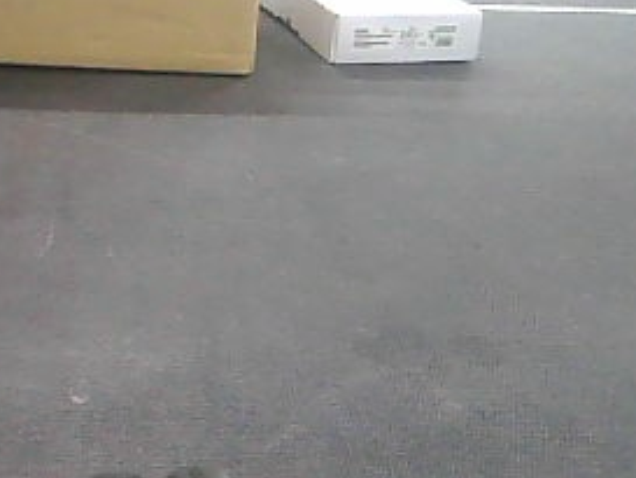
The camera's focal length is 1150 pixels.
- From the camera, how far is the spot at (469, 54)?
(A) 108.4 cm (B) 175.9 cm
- A
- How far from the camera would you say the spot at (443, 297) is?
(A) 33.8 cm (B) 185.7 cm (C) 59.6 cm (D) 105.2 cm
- C
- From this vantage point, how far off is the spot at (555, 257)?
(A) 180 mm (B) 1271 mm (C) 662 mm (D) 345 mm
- C
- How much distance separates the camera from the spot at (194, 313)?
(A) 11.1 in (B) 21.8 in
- B
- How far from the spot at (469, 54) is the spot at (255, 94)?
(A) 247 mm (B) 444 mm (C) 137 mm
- A
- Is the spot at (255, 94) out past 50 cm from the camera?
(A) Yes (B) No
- A
